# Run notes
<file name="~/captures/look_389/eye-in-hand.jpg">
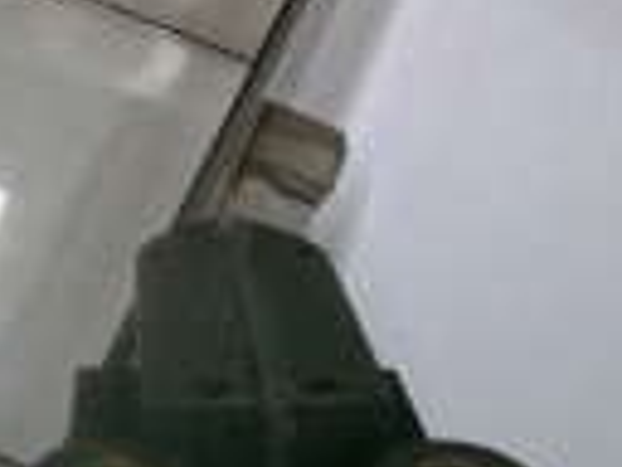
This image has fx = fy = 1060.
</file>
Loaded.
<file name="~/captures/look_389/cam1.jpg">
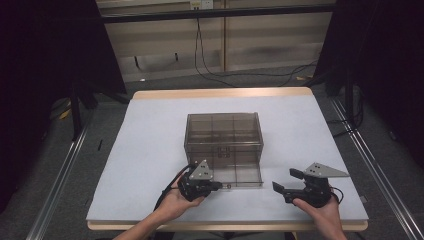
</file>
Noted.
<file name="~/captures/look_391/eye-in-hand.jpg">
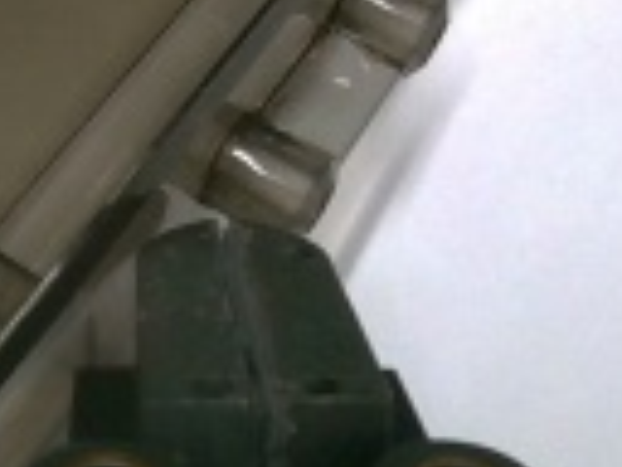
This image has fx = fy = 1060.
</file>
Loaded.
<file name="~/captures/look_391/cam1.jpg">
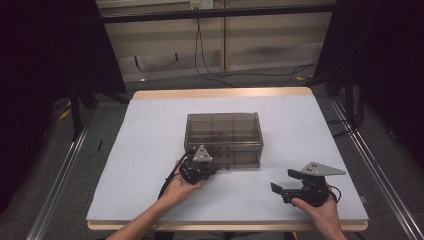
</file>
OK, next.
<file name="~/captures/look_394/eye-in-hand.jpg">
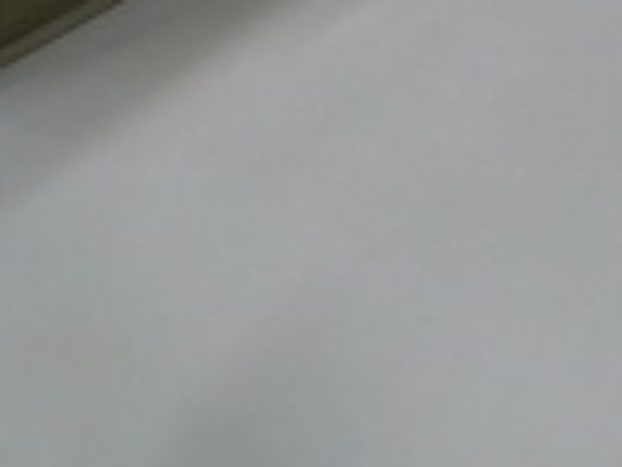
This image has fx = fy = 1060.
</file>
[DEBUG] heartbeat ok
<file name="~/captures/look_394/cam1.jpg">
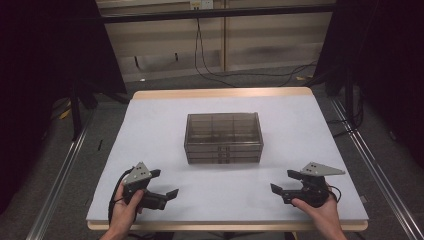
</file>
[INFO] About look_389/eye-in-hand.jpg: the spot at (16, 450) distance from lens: 11.9 centimeters.
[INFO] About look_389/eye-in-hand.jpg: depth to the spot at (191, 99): 14.8 centimeters.
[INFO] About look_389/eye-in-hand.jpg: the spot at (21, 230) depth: 13.3 centimeters.
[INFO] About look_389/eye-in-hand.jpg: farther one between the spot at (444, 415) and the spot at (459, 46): The spot at (459, 46).
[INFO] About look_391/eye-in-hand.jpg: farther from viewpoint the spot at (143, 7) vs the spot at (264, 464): The spot at (143, 7).
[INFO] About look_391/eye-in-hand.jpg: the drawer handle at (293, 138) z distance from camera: 11.4 centimeters.
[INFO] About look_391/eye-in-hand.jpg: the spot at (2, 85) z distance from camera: 12.6 centimeters.
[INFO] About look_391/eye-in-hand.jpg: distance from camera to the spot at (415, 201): 13.1 centimeters.
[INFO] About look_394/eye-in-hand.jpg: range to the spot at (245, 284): 17.8 centimeters.
